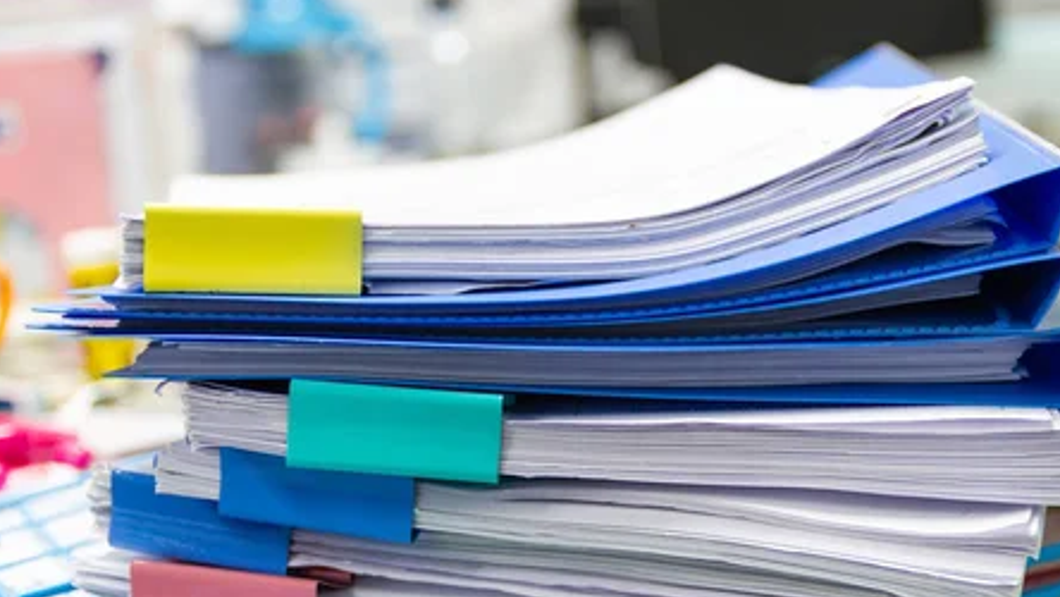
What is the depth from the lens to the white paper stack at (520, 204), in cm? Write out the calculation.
Edges: (150, 210), (978, 128)
True size across the view ≈ 28.8 cm
Size in pixels = √((978 − 150)² + (210 − 128)²) = 832 px
Focal length ≈ 1400 px
Distance = focal length × true size / size in pixels = 1400 × 28.8 / 832 = 48.5 cm
